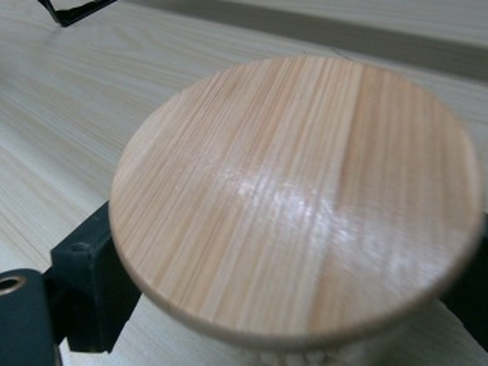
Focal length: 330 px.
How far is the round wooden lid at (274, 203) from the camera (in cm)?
5.5
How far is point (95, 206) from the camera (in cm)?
17.5
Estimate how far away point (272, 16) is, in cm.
29.2
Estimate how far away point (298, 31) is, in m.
0.267
